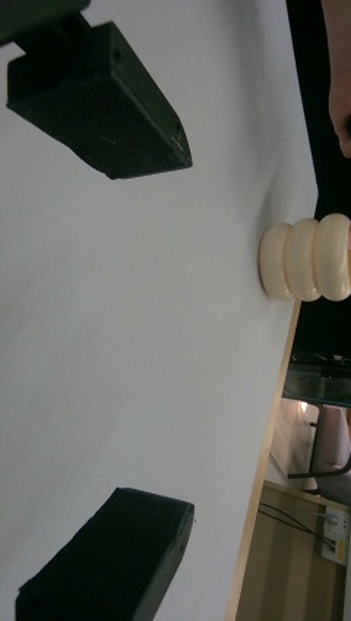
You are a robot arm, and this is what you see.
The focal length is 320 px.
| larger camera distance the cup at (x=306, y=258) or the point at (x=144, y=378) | The cup at (x=306, y=258) |
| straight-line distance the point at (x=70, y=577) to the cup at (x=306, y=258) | 35.6 centimeters |
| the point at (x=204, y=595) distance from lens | 28.5 centimeters |
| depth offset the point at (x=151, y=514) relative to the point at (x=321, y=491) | -311.3 centimeters |
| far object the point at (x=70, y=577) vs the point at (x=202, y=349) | The point at (x=202, y=349) |
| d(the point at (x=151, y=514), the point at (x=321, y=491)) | 388.0 centimeters |
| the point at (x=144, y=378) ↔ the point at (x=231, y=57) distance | 34.3 centimeters |
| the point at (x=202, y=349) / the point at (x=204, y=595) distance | 22.2 centimeters |
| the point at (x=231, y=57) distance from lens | 33.3 centimeters |
